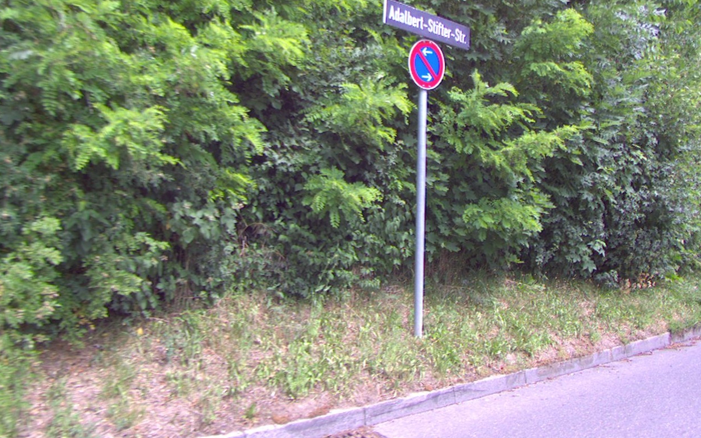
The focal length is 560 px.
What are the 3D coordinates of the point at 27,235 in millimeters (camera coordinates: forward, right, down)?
(3156, -1946, 96)

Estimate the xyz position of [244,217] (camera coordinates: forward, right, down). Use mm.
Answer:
(5018, -982, -12)

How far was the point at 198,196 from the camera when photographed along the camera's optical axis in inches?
176

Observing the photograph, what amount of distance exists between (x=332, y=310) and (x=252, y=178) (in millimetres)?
1366

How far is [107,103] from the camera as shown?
357cm

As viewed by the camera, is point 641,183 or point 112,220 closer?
point 112,220

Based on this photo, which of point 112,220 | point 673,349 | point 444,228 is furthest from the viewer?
point 673,349

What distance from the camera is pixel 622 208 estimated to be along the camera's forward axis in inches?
299

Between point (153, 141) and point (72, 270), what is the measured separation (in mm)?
1469

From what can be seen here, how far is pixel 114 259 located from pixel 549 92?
5.95 m

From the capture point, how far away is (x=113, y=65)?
10.7ft

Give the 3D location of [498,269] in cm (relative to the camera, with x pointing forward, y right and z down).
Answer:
(704, 177, 59)

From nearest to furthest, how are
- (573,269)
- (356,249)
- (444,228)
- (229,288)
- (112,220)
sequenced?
(112,220), (229,288), (356,249), (444,228), (573,269)

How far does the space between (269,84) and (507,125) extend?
3.00 metres

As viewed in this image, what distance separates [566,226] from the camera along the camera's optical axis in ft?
23.9

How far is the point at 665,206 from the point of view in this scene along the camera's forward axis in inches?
315

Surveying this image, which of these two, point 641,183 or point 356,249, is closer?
point 356,249

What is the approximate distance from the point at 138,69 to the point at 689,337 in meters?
7.51

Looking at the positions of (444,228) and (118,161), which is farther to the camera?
(444,228)

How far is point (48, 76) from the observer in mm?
2722

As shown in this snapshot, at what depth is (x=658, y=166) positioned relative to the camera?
776 cm

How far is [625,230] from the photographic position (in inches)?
310

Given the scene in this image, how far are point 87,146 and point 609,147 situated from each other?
21.7ft
